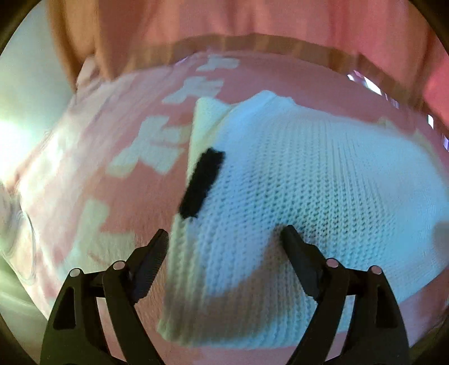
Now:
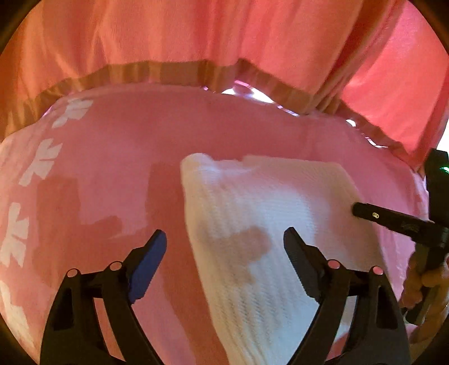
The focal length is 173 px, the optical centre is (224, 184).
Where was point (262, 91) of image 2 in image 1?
[372, 81]
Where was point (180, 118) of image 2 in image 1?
[331, 87]
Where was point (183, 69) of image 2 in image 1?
[318, 51]
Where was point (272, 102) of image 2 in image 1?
[380, 91]
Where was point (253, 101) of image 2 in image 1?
[368, 87]
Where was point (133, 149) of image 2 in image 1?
[309, 96]
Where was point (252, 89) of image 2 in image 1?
[364, 78]
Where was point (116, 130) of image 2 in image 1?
[283, 81]
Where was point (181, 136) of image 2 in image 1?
[339, 98]
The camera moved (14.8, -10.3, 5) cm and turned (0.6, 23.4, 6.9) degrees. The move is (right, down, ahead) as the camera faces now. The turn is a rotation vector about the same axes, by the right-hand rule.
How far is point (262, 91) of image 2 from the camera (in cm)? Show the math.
In image 1: (372, 81)
Lens distortion: too large to triangulate
Depth ≈ 37.3 cm
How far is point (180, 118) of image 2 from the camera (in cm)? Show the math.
In image 1: (331, 87)
Lens distortion: too large to triangulate
Depth ≈ 27.6 cm
